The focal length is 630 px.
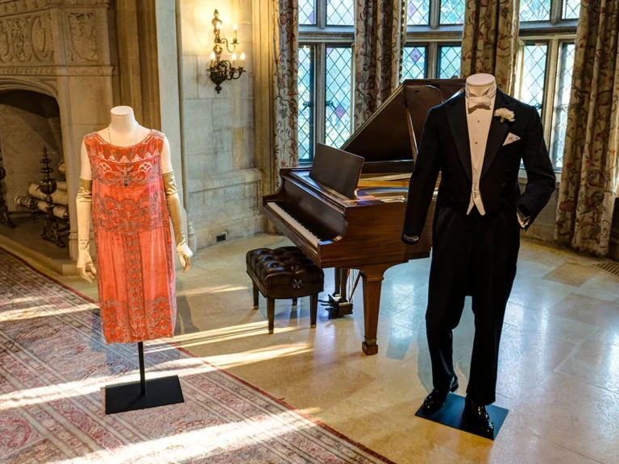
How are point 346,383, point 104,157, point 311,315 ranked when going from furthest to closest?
point 311,315 → point 346,383 → point 104,157

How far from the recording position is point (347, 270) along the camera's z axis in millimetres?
4921

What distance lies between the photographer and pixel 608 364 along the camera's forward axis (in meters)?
4.20

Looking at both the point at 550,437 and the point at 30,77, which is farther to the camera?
the point at 30,77

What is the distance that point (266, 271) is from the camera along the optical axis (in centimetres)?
446

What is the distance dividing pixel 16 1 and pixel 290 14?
2711 mm

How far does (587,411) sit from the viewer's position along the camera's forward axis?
363 centimetres

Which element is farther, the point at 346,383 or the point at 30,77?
the point at 30,77

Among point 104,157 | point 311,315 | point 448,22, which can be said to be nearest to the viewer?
point 104,157

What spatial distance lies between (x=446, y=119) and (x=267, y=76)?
4.10 metres

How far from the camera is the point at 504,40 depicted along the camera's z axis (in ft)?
21.5

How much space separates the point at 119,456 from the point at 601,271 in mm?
4801

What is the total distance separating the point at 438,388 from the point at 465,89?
1632 millimetres

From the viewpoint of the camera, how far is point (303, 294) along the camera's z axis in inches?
176

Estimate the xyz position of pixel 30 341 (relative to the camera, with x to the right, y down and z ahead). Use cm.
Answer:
(-202, 79, 453)

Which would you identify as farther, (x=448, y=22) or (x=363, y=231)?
(x=448, y=22)

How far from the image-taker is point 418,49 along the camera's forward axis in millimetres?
7550

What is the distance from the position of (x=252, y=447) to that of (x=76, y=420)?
1045mm

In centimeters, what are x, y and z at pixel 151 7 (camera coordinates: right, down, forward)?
(-139, -198, 556)

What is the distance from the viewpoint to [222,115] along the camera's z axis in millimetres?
6780

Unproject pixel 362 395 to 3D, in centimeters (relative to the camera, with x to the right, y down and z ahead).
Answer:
(31, 97, 378)

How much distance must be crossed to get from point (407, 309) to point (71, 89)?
11.7 feet

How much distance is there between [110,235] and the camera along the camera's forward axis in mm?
3363
